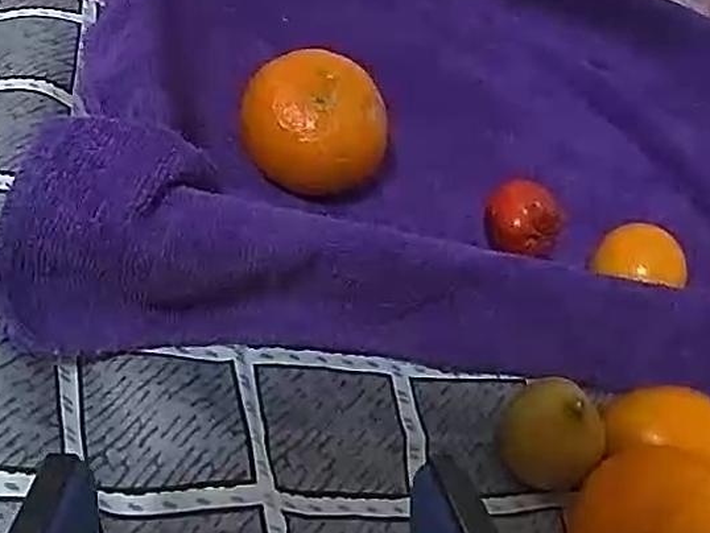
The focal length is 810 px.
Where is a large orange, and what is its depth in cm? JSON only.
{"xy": [308, 111], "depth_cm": 21.1}
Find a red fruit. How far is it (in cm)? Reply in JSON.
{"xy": [520, 206], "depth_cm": 22.8}
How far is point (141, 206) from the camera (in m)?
0.16
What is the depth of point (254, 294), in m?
0.18
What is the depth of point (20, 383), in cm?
16.7
